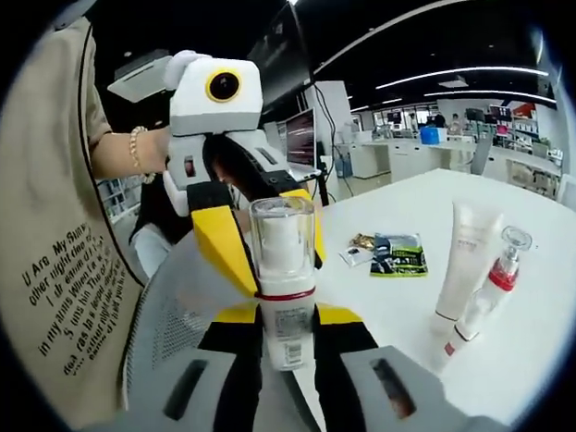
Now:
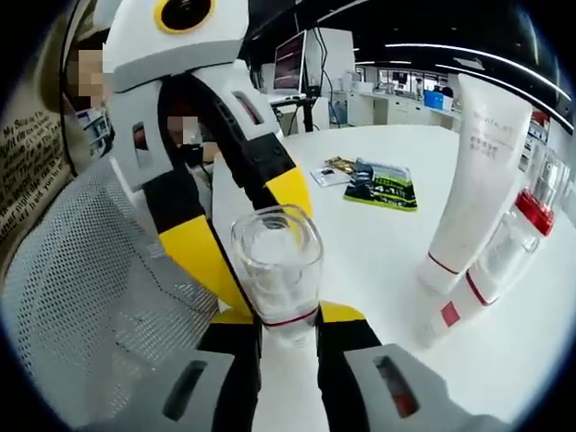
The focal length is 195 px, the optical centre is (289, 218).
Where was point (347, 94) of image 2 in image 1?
[348, 147]
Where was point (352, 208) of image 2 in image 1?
[377, 282]
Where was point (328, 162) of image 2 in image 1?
[352, 241]
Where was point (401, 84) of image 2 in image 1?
[397, 124]
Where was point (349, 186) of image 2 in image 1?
[372, 263]
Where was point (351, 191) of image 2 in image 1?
[375, 267]
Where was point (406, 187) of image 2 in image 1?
[417, 253]
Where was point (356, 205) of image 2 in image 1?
[380, 280]
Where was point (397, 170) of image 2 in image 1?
[408, 237]
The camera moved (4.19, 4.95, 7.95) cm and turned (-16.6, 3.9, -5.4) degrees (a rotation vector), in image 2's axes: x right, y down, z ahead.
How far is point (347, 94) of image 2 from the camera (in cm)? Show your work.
In image 1: (348, 147)
Lens distortion: too large to triangulate
Depth by eye ≈ 305.2 cm
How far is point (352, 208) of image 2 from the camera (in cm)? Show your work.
In image 1: (377, 282)
Lens distortion: too large to triangulate
Depth by eye ≈ 26.3 cm
